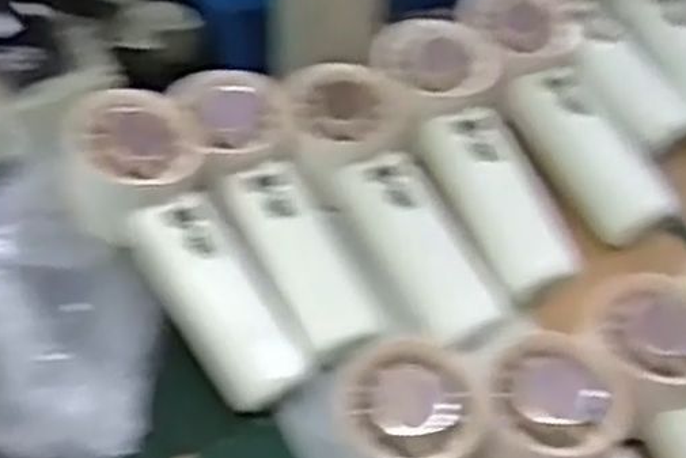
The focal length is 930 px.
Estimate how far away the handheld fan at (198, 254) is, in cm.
43.3
